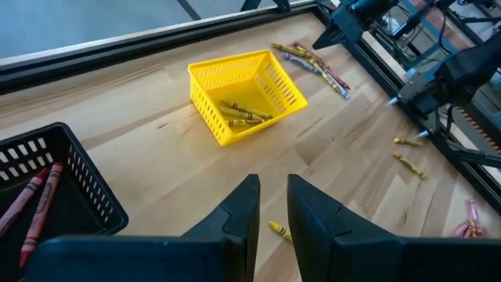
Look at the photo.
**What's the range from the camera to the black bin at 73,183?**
Around 9.9 in

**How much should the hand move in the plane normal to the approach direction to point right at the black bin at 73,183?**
Left: 7.4 in and down: 2.7 in

